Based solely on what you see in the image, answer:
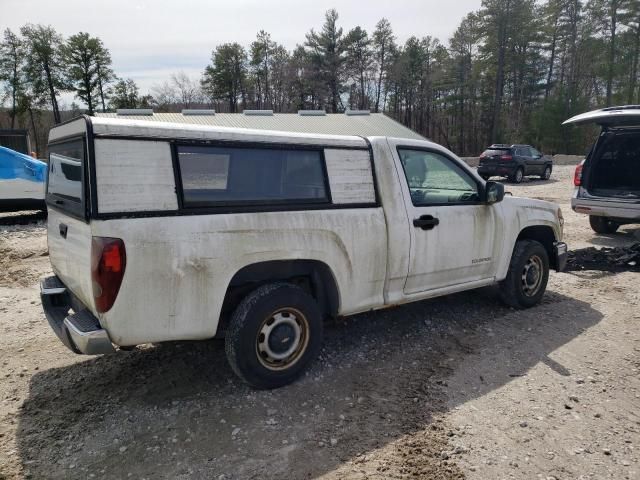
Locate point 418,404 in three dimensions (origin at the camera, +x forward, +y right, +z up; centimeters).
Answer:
(335, 71, -119)

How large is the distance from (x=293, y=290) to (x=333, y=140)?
4.06 ft

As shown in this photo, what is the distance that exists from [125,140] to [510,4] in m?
49.2

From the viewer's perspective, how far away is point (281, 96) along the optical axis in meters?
53.7

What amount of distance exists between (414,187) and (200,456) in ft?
8.90

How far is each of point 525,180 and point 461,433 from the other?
2301 centimetres

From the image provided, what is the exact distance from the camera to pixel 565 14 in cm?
4603

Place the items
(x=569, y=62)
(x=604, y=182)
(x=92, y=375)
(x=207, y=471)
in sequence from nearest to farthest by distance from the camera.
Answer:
(x=207, y=471) < (x=92, y=375) < (x=604, y=182) < (x=569, y=62)

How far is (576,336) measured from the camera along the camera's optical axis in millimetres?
4500

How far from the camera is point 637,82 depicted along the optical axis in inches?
1698

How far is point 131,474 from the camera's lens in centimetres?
266

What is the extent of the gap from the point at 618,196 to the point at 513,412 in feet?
22.5

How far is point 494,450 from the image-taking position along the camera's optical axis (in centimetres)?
283

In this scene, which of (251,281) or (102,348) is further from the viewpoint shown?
(251,281)

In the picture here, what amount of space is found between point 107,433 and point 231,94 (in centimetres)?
5143

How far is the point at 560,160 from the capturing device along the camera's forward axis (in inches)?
1398

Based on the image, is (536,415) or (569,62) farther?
(569,62)

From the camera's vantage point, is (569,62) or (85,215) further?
(569,62)

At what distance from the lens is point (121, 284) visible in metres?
2.78

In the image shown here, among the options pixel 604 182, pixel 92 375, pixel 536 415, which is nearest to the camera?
pixel 536 415

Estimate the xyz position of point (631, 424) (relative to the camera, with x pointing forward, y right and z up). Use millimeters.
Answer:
(3088, 2069, -1226)

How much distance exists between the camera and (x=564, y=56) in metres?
48.5

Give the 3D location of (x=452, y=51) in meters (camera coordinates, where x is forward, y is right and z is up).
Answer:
(54.28, 15.47, 22.01)
